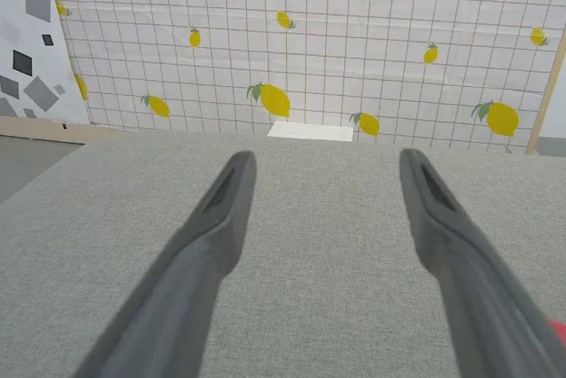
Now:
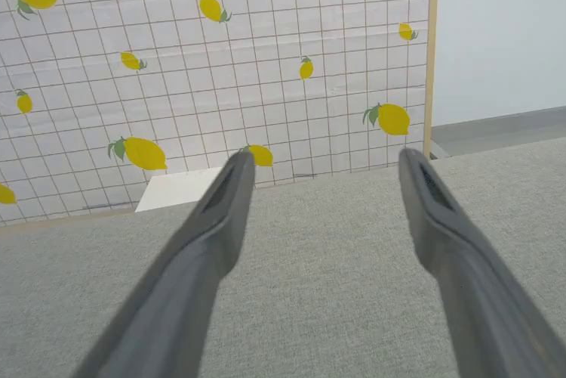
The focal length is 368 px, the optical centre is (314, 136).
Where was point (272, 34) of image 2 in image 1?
[408, 17]
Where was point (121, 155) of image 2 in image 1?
[256, 97]
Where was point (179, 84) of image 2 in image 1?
[317, 47]
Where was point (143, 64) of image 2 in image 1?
[293, 25]
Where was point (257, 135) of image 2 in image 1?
[370, 106]
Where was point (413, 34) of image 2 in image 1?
[545, 40]
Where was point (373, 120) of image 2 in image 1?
[481, 115]
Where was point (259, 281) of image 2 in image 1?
[398, 199]
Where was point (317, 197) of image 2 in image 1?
[440, 158]
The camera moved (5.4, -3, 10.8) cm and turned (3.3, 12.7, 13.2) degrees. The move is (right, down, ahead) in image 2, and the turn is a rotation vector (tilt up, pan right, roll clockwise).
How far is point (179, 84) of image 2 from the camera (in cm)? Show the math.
In image 1: (317, 47)
Lens distortion: small
Without the rotation = (317, 47) rotated by (-3.3, -12.7, -13.2) degrees = (217, 78)
Parallax in x = 217 − 179 = 38 px
Pixels from centre = 217 − 314 = -97 px
Depth = (focal length × move right − pixels from centre × move ahead) / parallax = (368 × 5.4 − (-97) × 10.8) / 38 = (1987.2 − (-1047.6)) / 38 = 3034.8 / 38 = 79.9 cm
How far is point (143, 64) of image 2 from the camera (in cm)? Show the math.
In image 1: (293, 25)
Lens distortion: small
Without the rotation = (293, 25) rotated by (-3.3, -12.7, -13.2) degrees = (187, 61)
Parallax in x = 187 − 143 = 44 px
Pixels from centre = 187 − 314 = -127 px
Depth = (focal length × move right − pixels from centre × move ahead) / parallax = (368 × 5.4 − (-127) × 10.8) / 44 = (1987.2 − (-1371.6)) / 44 = 3358.8 / 44 = 76.3 cm
